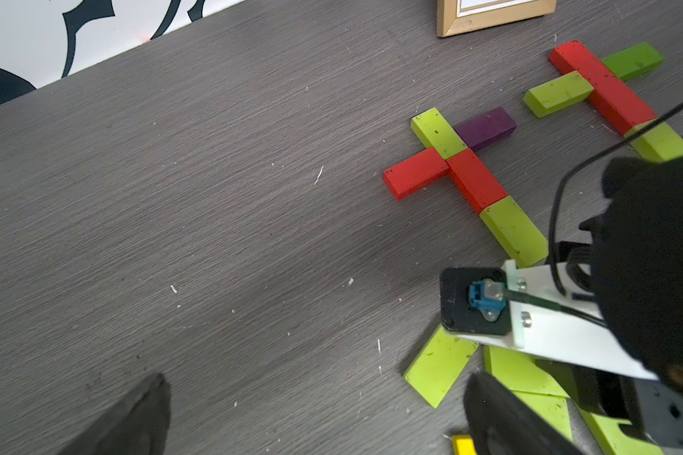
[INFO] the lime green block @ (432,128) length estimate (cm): 5.7
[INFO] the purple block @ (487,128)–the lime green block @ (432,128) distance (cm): 5.6
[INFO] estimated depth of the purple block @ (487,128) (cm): 32.7
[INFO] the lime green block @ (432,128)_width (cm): 3.5
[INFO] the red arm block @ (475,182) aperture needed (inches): 1.3
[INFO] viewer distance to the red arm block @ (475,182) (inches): 11.9
